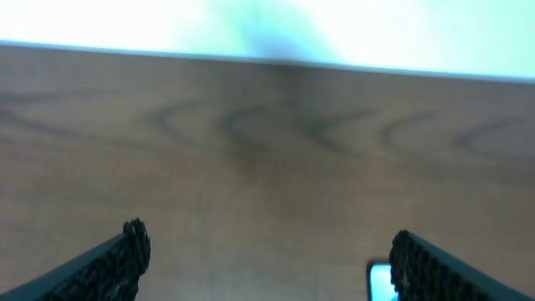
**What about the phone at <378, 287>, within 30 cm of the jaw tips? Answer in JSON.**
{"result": true}

